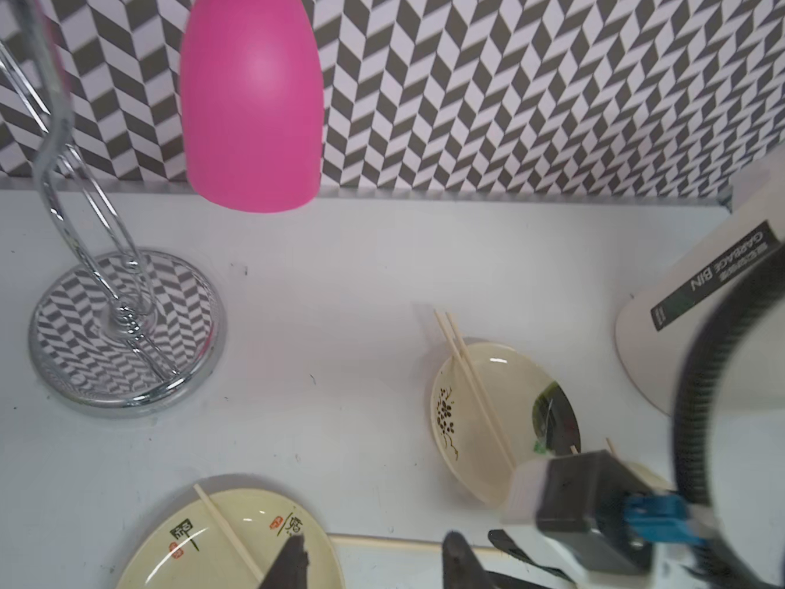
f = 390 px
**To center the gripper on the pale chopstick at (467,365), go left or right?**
Right.

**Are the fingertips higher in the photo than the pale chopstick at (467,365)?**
No.

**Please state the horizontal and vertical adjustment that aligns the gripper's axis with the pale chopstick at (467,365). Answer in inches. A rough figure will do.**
5 in to the right / 5 in down.

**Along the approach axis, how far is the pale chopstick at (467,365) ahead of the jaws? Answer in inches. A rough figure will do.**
11 in.

